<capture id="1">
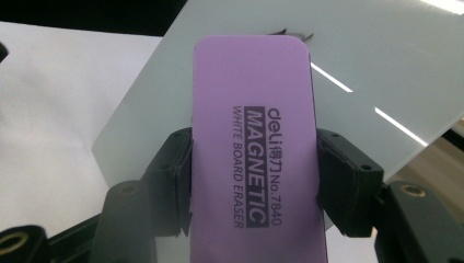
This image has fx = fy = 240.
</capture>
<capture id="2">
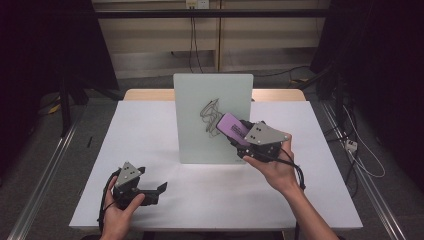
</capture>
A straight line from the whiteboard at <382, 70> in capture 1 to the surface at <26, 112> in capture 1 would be thirty-six centimetres long.
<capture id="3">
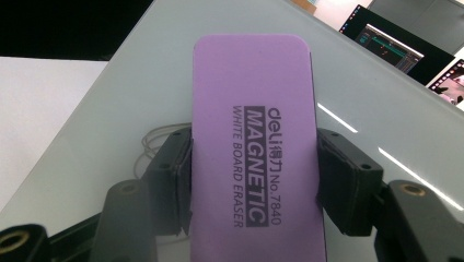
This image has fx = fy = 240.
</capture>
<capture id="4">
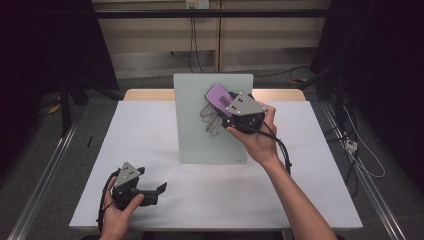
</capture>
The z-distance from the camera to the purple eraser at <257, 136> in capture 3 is nine centimetres.
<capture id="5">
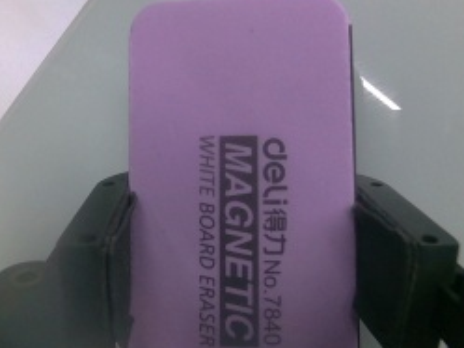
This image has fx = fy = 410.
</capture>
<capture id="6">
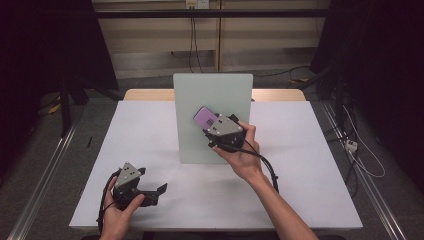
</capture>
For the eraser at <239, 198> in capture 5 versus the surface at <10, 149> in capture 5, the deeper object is the surface at <10, 149> in capture 5.
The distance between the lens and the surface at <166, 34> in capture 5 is nine centimetres.
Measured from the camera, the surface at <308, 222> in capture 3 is nine centimetres away.
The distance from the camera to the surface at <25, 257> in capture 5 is sixteen centimetres.
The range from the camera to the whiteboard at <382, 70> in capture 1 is fifteen centimetres.
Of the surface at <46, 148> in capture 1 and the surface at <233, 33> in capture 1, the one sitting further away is the surface at <46, 148> in capture 1.
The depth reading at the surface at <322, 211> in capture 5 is nine centimetres.
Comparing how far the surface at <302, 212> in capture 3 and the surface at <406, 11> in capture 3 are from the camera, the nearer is the surface at <302, 212> in capture 3.
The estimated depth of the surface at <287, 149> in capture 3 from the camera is nine centimetres.
